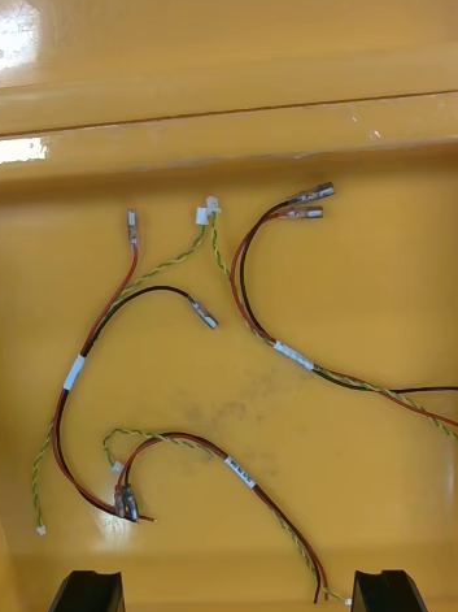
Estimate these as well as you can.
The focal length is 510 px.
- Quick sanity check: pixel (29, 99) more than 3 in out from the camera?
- yes
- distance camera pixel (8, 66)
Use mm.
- That's 245 mm.
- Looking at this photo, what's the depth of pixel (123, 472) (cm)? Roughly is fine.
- Pixel (123, 472) sits about 30 cm away.
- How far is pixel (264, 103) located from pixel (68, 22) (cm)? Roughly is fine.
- About 12 cm, straight-line.
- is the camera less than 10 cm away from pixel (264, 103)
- no
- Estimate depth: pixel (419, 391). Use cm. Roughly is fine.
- 27 cm.
